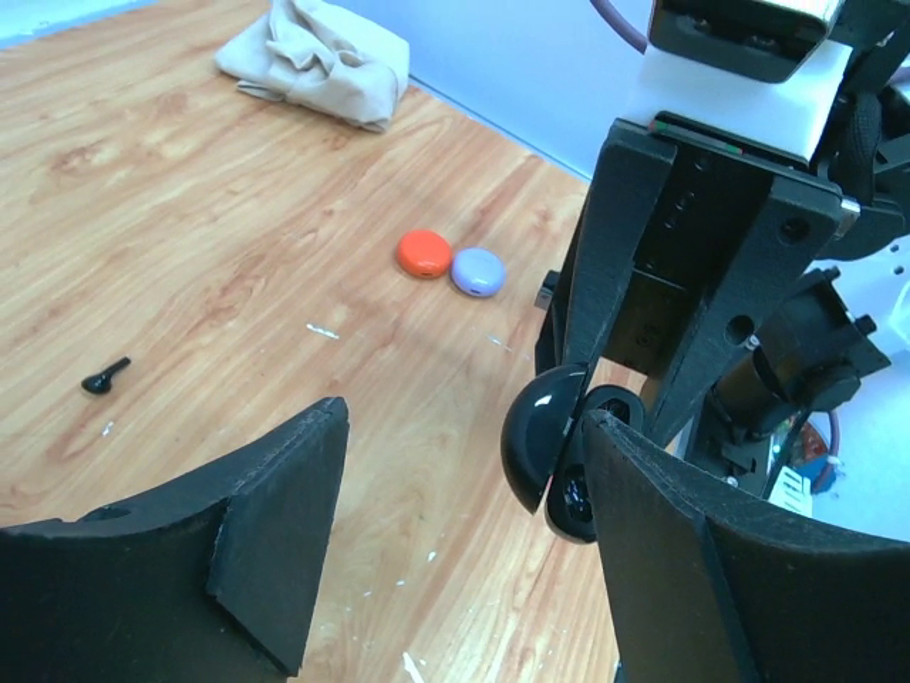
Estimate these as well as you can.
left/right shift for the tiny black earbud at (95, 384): 23.4 cm to the left
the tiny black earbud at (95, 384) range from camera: 34.7 cm
